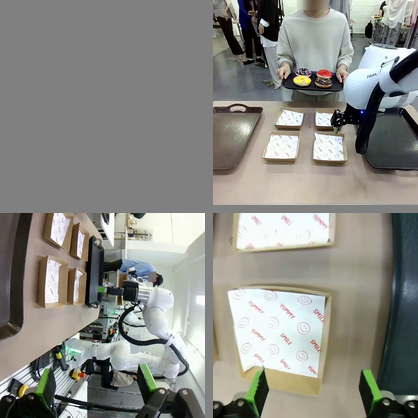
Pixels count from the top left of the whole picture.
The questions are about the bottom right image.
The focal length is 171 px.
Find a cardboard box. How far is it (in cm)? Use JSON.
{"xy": [279, 330], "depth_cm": 24.0}
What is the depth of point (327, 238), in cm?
19.1
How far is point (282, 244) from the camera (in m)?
0.203
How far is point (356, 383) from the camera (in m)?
0.244
